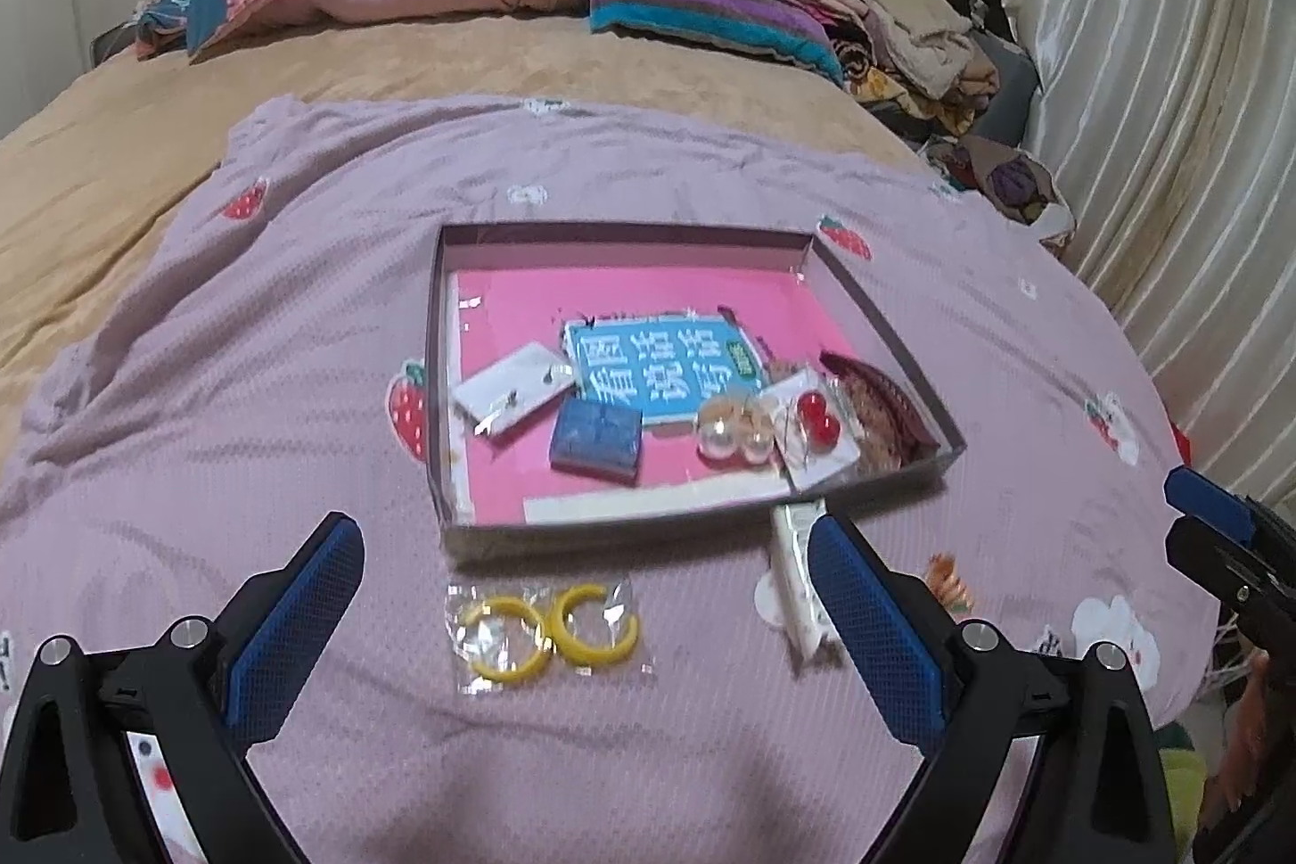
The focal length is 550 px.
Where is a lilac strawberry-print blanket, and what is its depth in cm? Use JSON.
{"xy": [684, 813], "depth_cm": 16.5}
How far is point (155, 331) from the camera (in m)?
0.280
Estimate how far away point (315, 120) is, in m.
0.501
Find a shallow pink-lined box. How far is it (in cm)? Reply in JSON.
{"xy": [511, 285], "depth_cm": 37.6}
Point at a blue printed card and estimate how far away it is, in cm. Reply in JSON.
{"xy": [660, 366], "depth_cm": 33.4}
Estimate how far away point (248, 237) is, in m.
0.363
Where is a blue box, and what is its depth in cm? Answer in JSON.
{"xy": [594, 439], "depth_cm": 26.4}
